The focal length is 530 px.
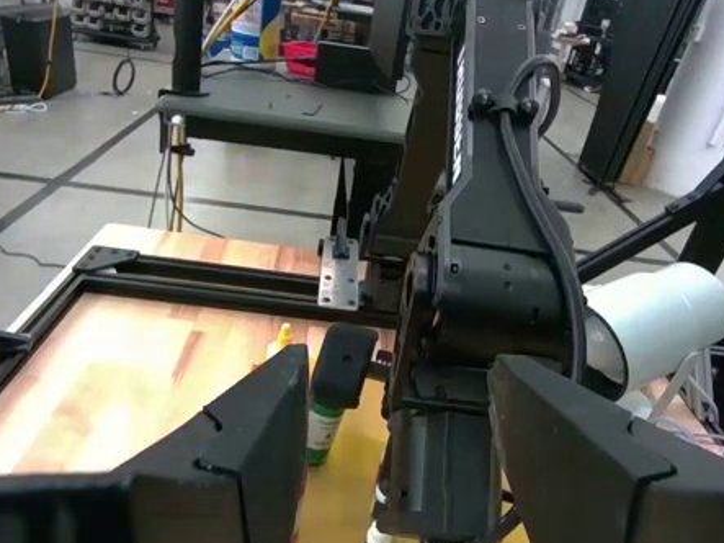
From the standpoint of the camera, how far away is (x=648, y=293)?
50.5 centimetres

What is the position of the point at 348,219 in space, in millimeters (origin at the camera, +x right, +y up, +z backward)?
(-23, 88, -908)

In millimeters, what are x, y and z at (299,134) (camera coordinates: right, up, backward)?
(-105, 230, -897)

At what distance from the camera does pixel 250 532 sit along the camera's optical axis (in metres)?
0.064

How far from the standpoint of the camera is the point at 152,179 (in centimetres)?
302.0

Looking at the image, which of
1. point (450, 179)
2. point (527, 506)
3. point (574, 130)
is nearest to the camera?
point (527, 506)

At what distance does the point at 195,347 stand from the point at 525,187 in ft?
1.423

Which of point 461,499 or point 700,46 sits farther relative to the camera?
point 700,46

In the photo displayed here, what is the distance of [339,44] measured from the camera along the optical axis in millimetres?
1130

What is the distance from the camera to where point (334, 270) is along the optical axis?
710 millimetres

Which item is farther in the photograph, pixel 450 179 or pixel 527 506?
pixel 450 179

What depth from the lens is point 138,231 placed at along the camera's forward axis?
75.6cm

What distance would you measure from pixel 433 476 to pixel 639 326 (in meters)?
0.329

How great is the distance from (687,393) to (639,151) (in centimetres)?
374.8

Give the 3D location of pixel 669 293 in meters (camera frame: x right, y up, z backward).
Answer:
(0.296, -0.021, -0.509)

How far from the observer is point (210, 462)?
6.0 centimetres

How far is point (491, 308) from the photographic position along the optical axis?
0.719 ft

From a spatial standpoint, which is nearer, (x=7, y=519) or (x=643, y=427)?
(x=7, y=519)

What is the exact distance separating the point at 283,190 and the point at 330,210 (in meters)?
0.359

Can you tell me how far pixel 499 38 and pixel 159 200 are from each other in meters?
2.794

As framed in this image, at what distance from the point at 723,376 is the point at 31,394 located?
81.6 centimetres

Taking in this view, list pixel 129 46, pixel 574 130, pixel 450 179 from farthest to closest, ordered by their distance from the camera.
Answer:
pixel 129 46
pixel 574 130
pixel 450 179

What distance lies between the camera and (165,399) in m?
0.500
